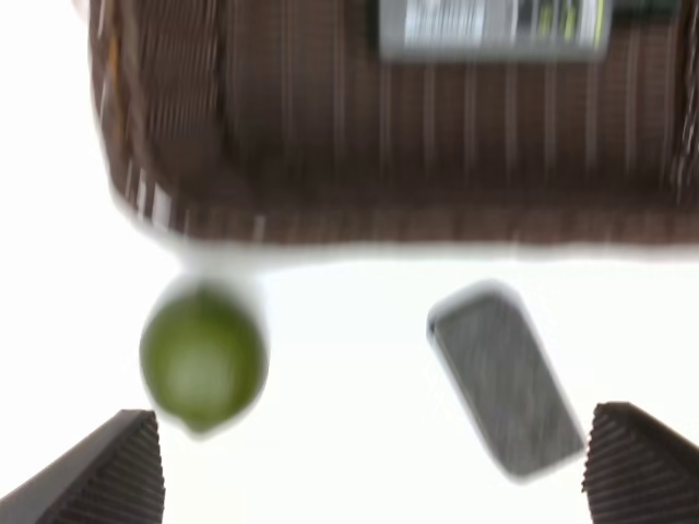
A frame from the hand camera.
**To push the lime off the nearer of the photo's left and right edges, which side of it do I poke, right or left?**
Right.

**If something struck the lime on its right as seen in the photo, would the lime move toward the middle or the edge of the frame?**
The edge.

